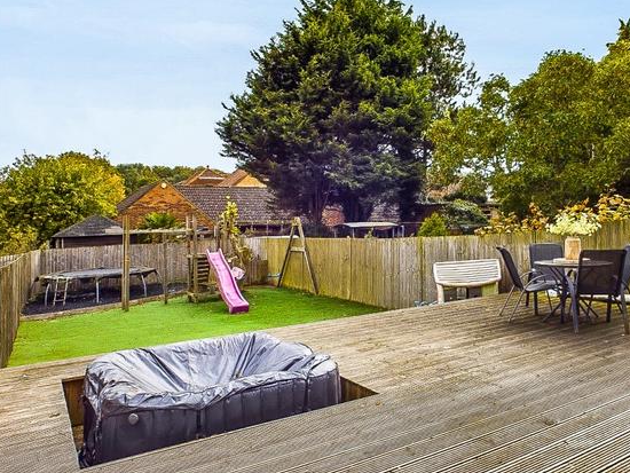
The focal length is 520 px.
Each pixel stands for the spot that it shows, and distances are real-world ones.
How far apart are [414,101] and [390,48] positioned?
2319 millimetres

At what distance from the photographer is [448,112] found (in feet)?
71.2

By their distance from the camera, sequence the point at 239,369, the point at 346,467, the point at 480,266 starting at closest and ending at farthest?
the point at 346,467, the point at 239,369, the point at 480,266

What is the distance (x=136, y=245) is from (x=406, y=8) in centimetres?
1512

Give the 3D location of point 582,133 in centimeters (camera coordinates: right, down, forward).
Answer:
(693, -267, 1319)

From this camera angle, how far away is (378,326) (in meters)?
5.35

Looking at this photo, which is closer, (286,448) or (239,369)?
(286,448)

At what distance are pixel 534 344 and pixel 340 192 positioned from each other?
17.7 meters

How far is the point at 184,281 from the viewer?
49.5 feet

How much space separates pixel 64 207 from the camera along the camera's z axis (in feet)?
67.1

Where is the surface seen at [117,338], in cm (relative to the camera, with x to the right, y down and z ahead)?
(-304, 158, 828)

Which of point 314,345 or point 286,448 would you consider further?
point 314,345

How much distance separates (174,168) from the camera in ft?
200

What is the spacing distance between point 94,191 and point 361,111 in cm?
1291

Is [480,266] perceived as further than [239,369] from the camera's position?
Yes

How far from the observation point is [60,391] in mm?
3489

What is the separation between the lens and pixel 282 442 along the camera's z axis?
2.53m

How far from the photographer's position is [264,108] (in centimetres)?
2081

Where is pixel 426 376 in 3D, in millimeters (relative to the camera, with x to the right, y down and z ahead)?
(776, 962, 3572)

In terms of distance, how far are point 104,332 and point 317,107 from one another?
1329 cm

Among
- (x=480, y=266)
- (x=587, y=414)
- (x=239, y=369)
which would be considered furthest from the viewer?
(x=480, y=266)

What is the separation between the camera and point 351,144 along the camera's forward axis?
20463mm

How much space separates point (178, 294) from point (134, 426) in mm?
10846
